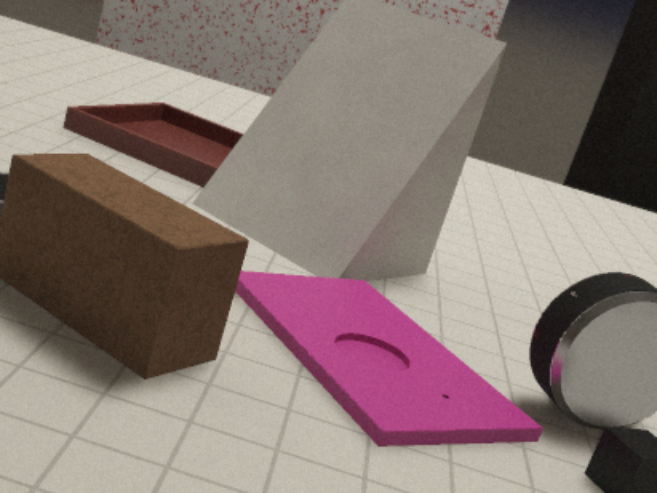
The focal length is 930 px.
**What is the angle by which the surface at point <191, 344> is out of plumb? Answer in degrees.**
0 degrees

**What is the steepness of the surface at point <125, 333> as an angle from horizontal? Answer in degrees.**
90 degrees

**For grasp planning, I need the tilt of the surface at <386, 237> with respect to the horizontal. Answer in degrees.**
90 degrees

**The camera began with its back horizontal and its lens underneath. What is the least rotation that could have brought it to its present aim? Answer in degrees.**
73 degrees

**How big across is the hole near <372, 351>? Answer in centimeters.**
4.4cm

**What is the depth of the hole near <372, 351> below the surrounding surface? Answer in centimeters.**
0.4cm

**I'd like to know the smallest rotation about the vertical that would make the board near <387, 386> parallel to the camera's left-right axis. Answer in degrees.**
60 degrees

